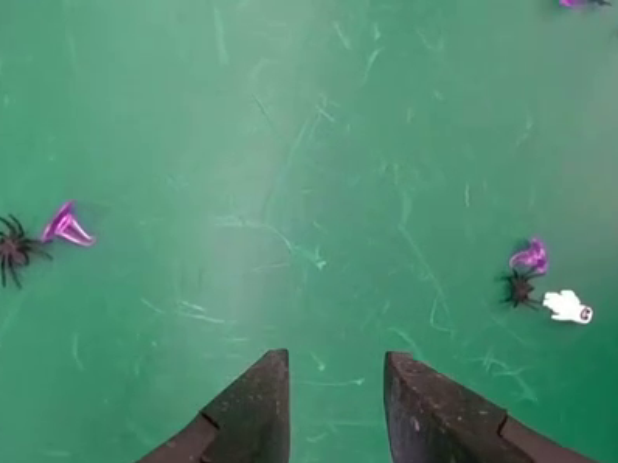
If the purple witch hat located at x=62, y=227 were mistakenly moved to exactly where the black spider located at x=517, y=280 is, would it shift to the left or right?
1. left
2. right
2
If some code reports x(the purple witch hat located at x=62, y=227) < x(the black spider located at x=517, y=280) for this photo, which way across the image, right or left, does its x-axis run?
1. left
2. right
2
